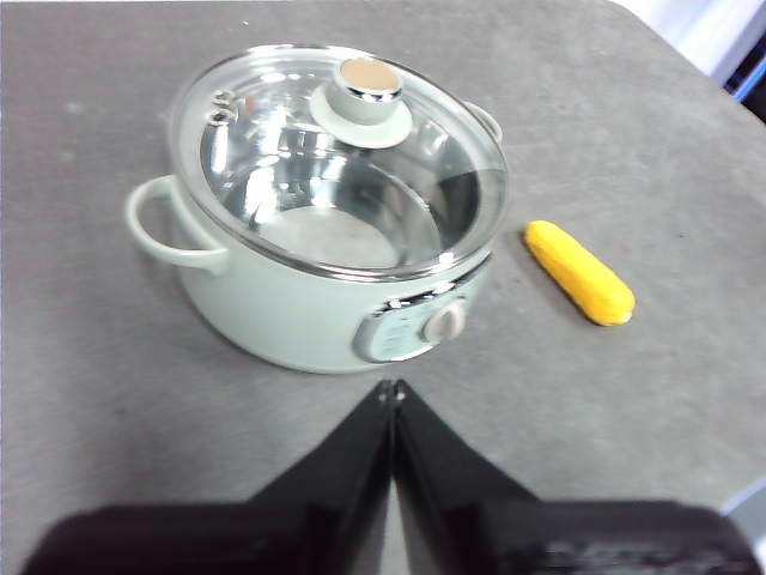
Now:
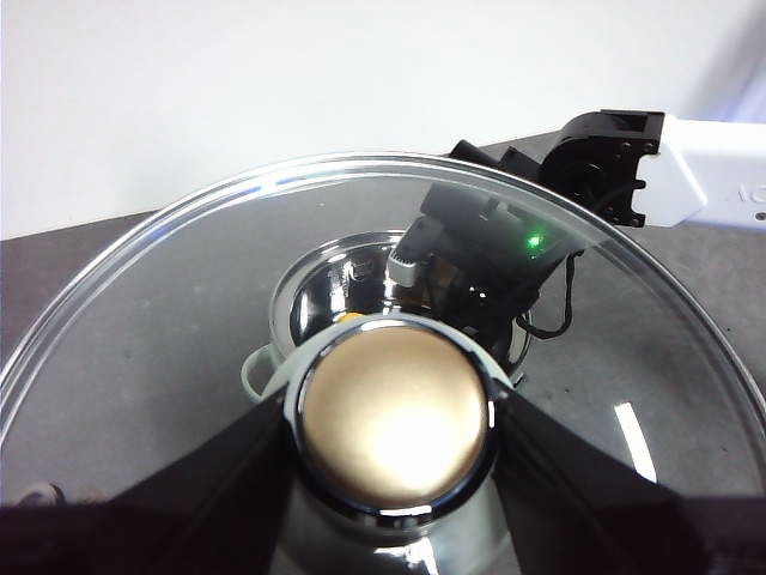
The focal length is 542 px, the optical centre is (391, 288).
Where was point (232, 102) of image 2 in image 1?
out of view
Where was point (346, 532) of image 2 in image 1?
moved
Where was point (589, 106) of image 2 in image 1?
out of view
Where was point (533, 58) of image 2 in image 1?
out of view
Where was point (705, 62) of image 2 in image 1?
out of view
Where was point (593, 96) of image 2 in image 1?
out of view
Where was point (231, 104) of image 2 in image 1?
out of view
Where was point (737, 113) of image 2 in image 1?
[698, 20]
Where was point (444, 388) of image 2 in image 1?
moved
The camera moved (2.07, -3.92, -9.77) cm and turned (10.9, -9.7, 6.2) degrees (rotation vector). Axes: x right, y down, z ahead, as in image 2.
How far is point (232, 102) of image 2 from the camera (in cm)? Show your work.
Same point in image 1: out of view, so can't triangulate
Depth by eye ≈ 76.8 cm
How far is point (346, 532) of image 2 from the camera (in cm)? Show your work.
Same point in image 1: it moved, so can't triangulate
Depth by eye ≈ 11.0 cm
